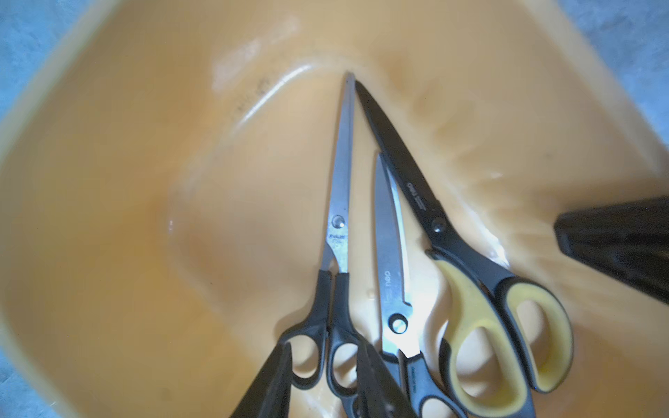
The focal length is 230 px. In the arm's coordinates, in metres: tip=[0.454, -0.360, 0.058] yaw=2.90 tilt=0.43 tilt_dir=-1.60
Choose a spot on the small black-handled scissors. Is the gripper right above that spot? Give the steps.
Small black-handled scissors: at (328, 327)
Where the gripper would land: (334, 308)
Offset right in the image ≈ -0.004 m
Offset up in the image ≈ -0.011 m
Image right, in the arm's axes = (cos(yaw), sin(yaw)) = (cos(2.90), sin(2.90)) = (-0.971, 0.239)
Image up, in the arm's axes = (-sin(yaw), cos(yaw)) = (-0.239, -0.971)
Move = offset right · image right + offset up · image up = -0.004 · (-0.971, 0.239) + (-0.011) · (-0.239, -0.971) = (0.007, 0.010) m
Goal = tip + move = (0.454, -0.360) + (0.007, 0.010) = (0.461, -0.350) m
Length of the move = √(0.007² + 0.010²) = 0.012 m
Lined up (within 0.02 m)? 0.012 < 0.02, so yes
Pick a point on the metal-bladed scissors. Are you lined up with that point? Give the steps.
Metal-bladed scissors: at (489, 292)
Where the gripper would land: (334, 308)
Offset right in the image ≈ 0.080 m
Offset up in the image ≈ 0.009 m
Image right, in the arm's axes = (cos(yaw), sin(yaw)) = (cos(2.90), sin(2.90)) = (-0.971, 0.239)
Image up, in the arm's axes = (-sin(yaw), cos(yaw)) = (-0.239, -0.971)
Move = offset right · image right + offset up · image up = 0.080 · (-0.971, 0.239) + 0.009 · (-0.239, -0.971) = (-0.080, 0.010) m
Goal = tip + move = (0.454, -0.360) + (-0.080, 0.010) = (0.374, -0.350) m
Length of the move = √((-0.080)² + 0.010²) = 0.081 m
Lined up (within 0.02 m)? 0.081 ≥ 0.02, so no
